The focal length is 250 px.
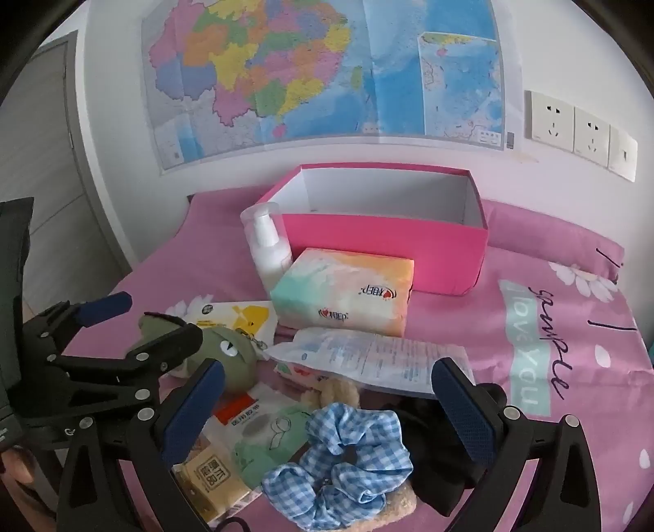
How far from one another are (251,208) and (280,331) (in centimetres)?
13.3

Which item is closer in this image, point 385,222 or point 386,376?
point 386,376

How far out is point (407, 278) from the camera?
0.748 feet

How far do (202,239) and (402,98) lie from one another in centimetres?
46.1

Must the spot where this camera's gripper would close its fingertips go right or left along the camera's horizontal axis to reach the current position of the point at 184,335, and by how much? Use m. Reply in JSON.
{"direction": "left", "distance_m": 0.082}

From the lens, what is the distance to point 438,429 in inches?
5.30

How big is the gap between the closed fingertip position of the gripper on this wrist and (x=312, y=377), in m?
0.070

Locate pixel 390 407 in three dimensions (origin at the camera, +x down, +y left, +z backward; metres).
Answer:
(0.085, -0.044, -0.160)

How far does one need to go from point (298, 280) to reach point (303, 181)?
0.828ft

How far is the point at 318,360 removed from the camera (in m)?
0.160

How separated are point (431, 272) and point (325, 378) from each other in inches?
6.27

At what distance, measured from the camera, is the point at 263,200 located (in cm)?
32.9

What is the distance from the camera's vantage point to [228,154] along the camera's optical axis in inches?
19.67

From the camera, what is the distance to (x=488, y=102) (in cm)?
24.3

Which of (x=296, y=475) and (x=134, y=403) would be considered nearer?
(x=134, y=403)

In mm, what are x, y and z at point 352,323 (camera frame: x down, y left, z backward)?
(31, -21, -217)

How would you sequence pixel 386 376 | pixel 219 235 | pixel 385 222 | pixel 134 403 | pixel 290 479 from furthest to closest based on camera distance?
pixel 219 235 → pixel 385 222 → pixel 386 376 → pixel 290 479 → pixel 134 403

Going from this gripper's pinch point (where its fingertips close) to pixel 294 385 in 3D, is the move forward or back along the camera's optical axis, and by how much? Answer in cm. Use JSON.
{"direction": "forward", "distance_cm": 6.9}

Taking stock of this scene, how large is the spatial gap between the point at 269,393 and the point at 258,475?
8.0 centimetres

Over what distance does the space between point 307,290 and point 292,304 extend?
19mm

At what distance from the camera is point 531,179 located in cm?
28.2

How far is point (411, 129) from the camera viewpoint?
0.330m

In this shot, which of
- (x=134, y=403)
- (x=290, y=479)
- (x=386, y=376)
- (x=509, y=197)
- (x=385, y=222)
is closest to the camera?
(x=134, y=403)

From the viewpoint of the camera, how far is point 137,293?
1.174ft

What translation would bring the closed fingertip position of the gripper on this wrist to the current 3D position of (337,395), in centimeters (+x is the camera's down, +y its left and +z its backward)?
(3.8, -0.4, -3.3)

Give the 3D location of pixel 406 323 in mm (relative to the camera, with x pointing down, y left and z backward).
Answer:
(37, -80, -249)

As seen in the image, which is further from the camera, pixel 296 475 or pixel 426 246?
pixel 426 246
